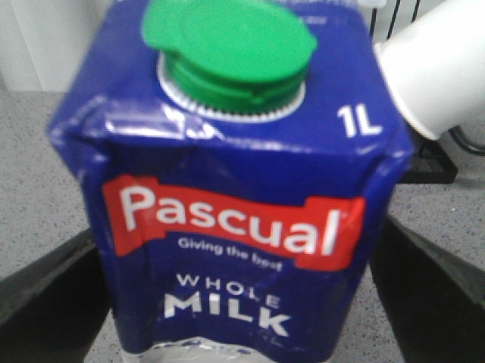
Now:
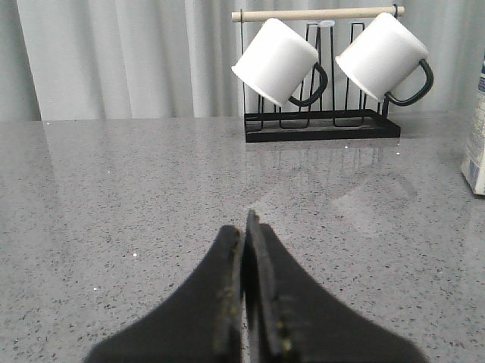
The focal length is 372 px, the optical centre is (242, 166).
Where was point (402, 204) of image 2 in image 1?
out of view
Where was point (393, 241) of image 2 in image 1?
out of view
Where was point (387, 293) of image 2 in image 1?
out of view
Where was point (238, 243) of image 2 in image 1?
on the gripper
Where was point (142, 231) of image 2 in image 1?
out of view
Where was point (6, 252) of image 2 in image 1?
out of view
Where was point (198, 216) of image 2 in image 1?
out of view
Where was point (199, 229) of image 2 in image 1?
out of view
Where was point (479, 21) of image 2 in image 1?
out of view
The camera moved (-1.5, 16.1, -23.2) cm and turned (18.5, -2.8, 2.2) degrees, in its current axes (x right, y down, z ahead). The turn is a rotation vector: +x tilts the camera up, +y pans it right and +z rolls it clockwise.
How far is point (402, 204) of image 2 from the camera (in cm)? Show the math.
In image 1: out of view, so can't triangulate
Depth ≈ 35.5 cm
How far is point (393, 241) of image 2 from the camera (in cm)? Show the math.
In image 1: out of view, so can't triangulate
Depth ≈ 29.6 cm
